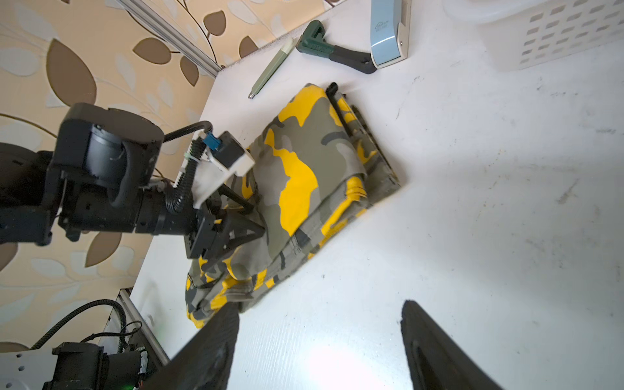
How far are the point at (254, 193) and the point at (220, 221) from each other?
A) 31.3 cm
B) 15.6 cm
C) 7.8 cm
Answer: C
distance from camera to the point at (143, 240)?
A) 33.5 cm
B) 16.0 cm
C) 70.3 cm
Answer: C
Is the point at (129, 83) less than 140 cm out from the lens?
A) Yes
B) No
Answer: A
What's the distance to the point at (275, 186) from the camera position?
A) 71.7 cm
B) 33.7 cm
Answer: B
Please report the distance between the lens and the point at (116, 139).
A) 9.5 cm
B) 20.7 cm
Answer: B
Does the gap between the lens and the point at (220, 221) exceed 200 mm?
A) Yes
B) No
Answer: A
